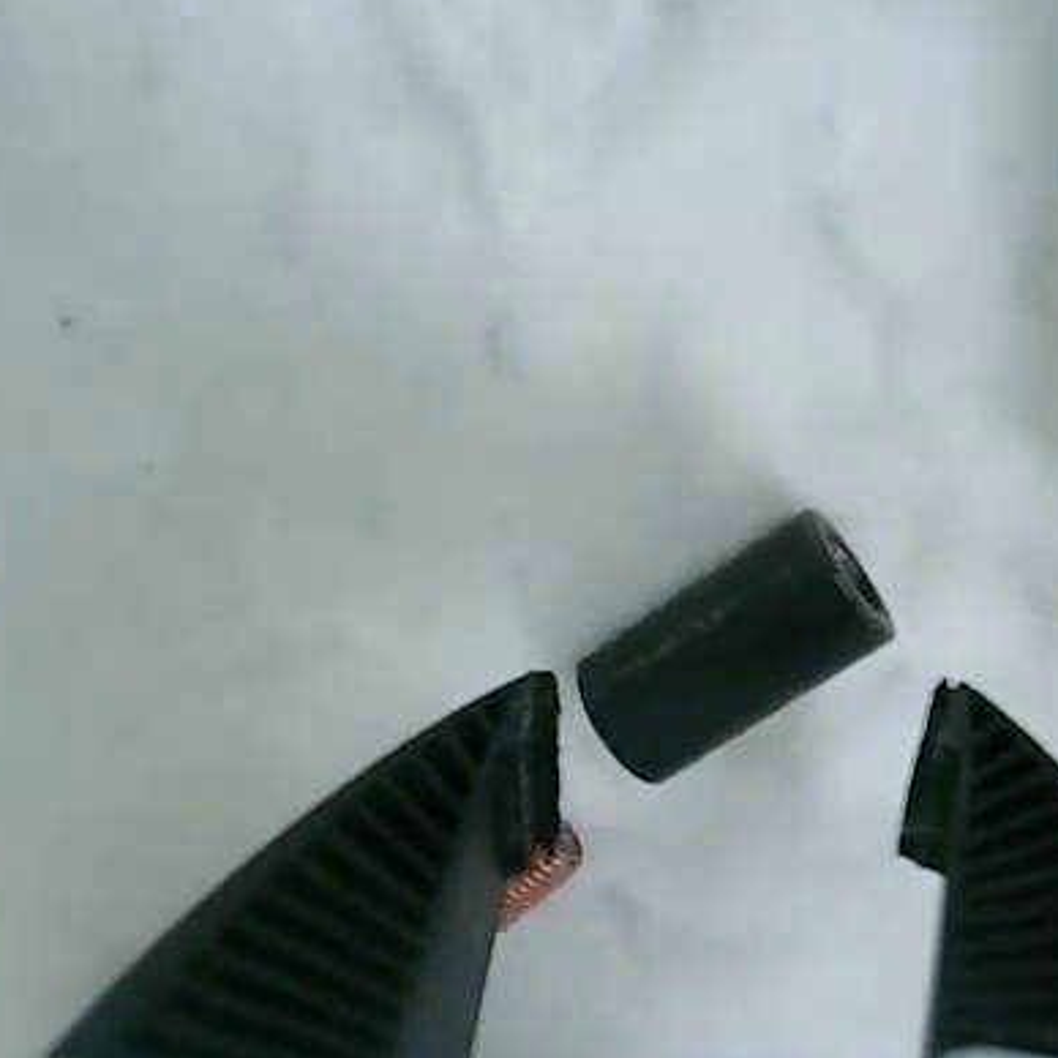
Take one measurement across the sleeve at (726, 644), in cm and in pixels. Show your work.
Physical size ≈ 1.8 cm
Opposite edges: (689, 584), (771, 717)
Apparent size = √((771 − 689)² + (717 − 584)²) = 156 px
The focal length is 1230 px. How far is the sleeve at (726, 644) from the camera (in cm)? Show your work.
Distance = focal length × physical size / apparent size = 1230 × 1.8 / 156 = 14.2 cm
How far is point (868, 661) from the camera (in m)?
0.147
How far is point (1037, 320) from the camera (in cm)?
13.1
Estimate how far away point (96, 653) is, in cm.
15.6
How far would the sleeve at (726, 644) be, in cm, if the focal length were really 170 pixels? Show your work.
Distance = focal length × physical size / apparent size = 170 × 1.8 / 156 = 2.0 cm
